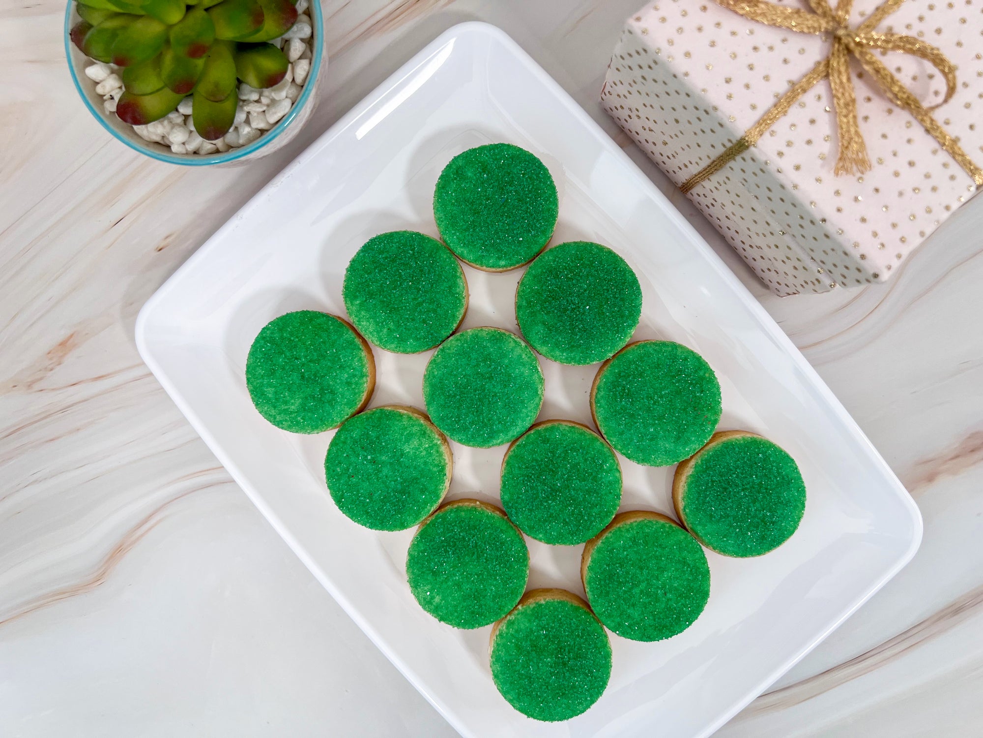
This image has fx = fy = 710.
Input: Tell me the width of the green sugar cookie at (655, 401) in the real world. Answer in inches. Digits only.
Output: 2.1
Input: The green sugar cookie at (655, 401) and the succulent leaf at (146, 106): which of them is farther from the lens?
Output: green sugar cookie
